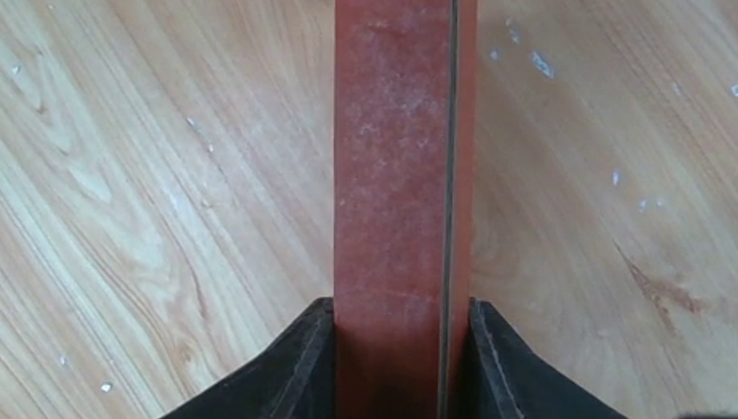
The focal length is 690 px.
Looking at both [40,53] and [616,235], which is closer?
[616,235]

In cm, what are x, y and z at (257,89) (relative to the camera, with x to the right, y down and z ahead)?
(-3.3, -3.6, 20.7)

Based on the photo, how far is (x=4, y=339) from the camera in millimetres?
223

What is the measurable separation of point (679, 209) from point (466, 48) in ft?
0.330

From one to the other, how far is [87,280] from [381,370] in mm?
133

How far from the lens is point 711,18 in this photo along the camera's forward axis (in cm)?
18.6

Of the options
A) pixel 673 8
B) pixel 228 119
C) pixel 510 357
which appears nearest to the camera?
pixel 510 357

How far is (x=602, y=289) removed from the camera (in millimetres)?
193

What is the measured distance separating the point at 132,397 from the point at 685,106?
0.186 metres

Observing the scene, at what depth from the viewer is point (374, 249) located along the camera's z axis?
0.393 ft

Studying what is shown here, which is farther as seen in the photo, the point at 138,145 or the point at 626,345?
the point at 138,145

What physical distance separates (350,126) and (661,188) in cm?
11.1

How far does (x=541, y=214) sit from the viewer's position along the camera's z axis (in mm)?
195

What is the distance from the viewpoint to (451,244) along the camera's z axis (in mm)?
118

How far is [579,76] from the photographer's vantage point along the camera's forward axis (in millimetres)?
192

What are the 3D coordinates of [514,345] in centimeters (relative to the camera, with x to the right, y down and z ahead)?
(2.4, 2.3, 11.3)

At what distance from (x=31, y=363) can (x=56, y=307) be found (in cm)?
2.1

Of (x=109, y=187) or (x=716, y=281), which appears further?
(x=109, y=187)

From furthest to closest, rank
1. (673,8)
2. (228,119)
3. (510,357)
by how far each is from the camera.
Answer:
(228,119) > (673,8) > (510,357)

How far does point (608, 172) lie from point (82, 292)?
16.4 cm

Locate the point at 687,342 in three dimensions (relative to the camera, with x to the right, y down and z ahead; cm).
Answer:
(9.0, 3.8, 19.0)

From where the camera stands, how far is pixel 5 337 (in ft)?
0.731

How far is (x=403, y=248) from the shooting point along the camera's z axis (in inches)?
4.68
